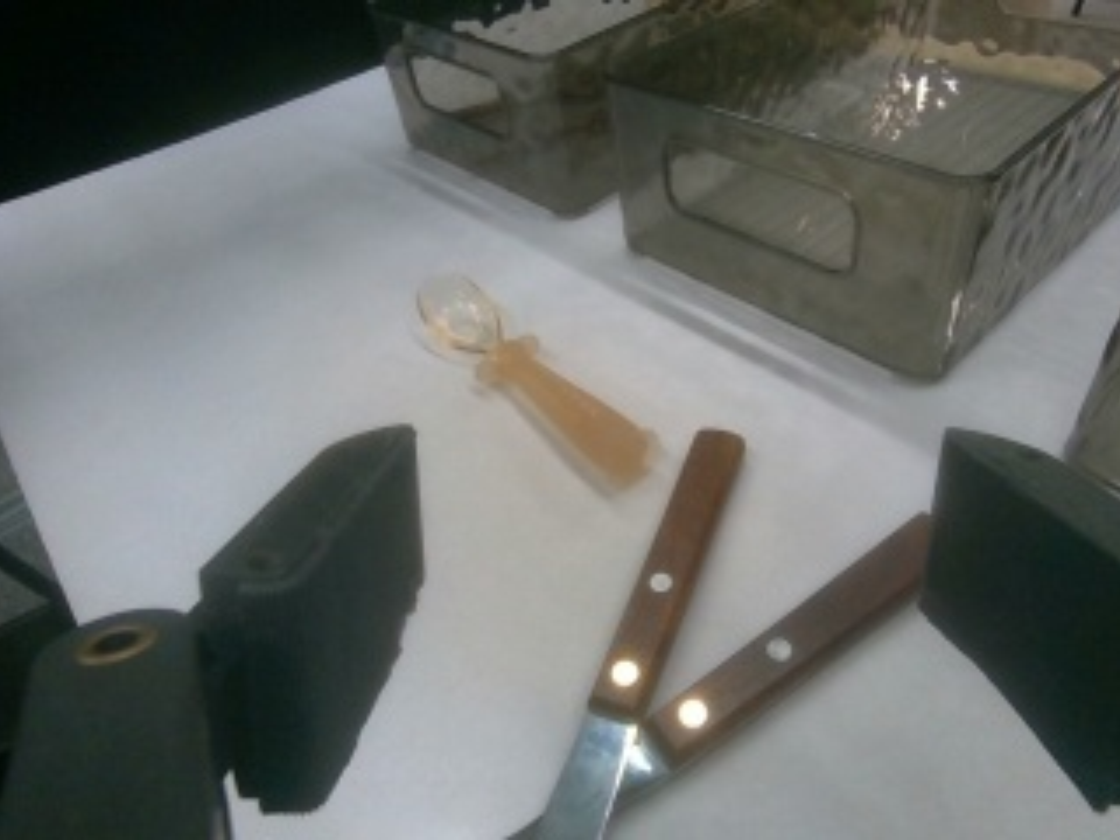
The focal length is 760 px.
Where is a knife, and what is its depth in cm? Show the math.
Location: (649, 614)
Endpoints: (616, 628), (667, 651)
Size in pixels = √((667 - 616)² + (651 - 628)²) = 56 px
Physical size ≈ 1.4 cm
Depth = focal length · physical size / size in pixels = 760 · 1.4 / 56 = 19.0 cm
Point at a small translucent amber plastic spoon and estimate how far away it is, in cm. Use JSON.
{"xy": [607, 439], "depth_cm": 25.5}
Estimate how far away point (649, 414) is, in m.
0.265
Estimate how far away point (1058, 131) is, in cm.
22.7
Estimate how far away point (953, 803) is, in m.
0.166
